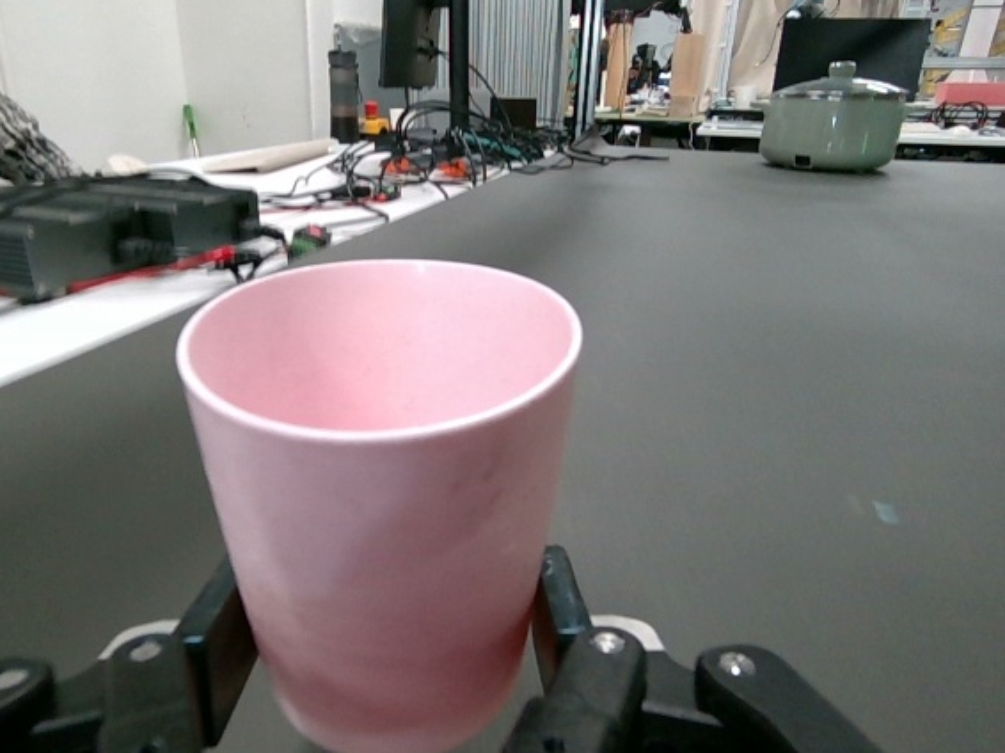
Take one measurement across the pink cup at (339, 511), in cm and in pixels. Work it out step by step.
Actual span: about 5.5 cm
Endpoints: (217, 511), (551, 511)
Apparent span = 551 - 217 = 334 px
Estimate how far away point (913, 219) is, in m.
0.865
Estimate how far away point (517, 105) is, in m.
1.631
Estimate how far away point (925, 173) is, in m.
1.309
